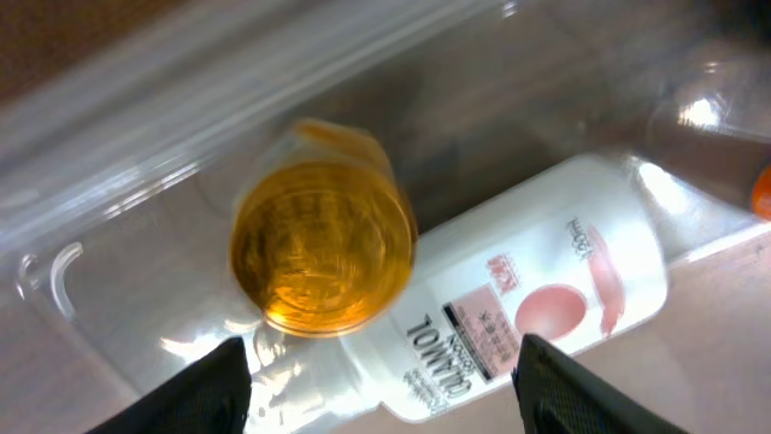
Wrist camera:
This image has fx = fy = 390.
To line the gripper up with the yellow-capped bottle seen at <325, 233> along the image's horizontal axis, should it move left or right?

Left

Which horizontal direction must the white bottle seen at <542, 265> itself travel to be centred in the picture?

Left

Does a forward translation of 0.06 m carry the gripper's fingertips past the point level with the white bottle seen at <542, 265>?

Yes

Which vertical direction in the image leads the gripper away from the yellow-capped bottle seen at <325, 233>?

Down

